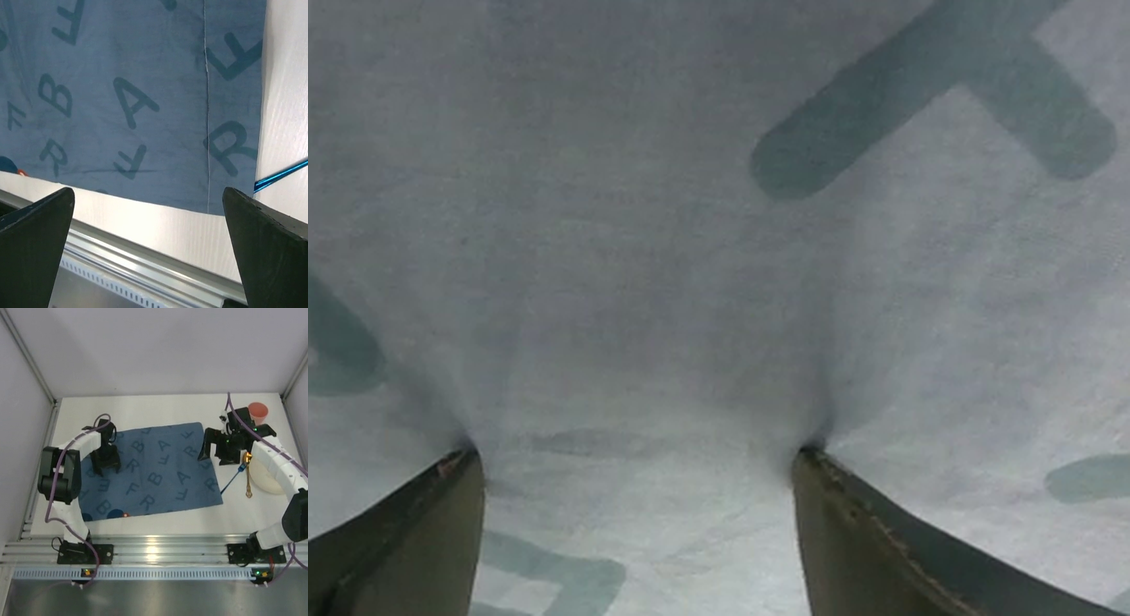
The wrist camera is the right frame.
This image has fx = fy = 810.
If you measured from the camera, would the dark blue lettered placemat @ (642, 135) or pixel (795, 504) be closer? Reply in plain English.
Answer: The dark blue lettered placemat @ (642, 135) sits closer.
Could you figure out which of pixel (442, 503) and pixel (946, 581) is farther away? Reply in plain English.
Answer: It would be pixel (442, 503).
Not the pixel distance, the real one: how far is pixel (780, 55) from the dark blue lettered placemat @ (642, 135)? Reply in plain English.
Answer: About 18 mm.
